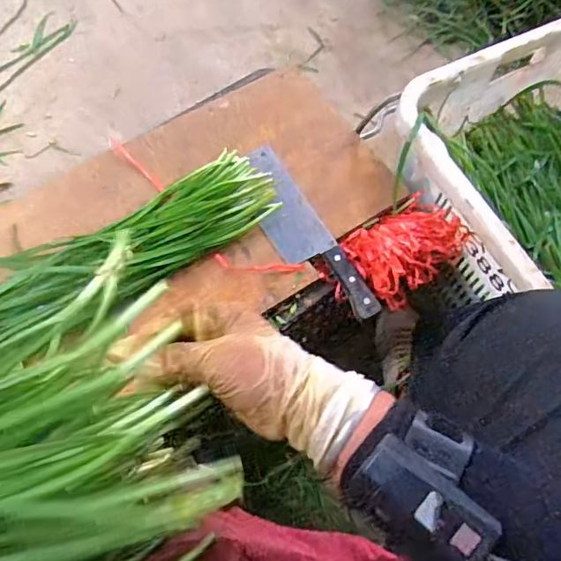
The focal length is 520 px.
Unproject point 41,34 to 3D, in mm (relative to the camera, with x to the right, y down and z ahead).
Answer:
(-537, -553, 1170)

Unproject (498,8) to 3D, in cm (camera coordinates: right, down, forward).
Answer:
(49.7, -62.0, 118.5)

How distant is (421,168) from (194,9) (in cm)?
81.1

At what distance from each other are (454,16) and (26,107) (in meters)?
0.983

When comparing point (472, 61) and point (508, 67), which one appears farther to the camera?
point (508, 67)

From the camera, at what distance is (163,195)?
2.054 feet

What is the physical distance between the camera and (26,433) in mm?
280

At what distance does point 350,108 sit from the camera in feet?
3.505

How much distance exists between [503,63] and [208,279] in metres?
0.515

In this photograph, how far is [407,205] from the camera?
0.686m

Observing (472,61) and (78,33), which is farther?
(78,33)

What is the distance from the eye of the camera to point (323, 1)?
1.219 meters

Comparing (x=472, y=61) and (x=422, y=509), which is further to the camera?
(x=472, y=61)

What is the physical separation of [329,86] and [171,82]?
1.120ft

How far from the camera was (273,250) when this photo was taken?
0.640m

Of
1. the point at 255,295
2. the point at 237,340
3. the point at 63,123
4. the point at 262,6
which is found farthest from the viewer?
the point at 262,6

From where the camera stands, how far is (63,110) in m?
1.087

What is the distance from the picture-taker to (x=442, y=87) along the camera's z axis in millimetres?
681

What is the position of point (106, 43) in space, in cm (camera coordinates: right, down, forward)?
(-38.8, -52.8, 115.9)

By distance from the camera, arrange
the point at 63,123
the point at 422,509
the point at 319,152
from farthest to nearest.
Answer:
the point at 63,123 > the point at 319,152 > the point at 422,509

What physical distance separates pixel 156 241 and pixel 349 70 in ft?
2.356

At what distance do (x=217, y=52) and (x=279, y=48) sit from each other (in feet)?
0.454

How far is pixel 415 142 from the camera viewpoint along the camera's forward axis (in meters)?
0.647
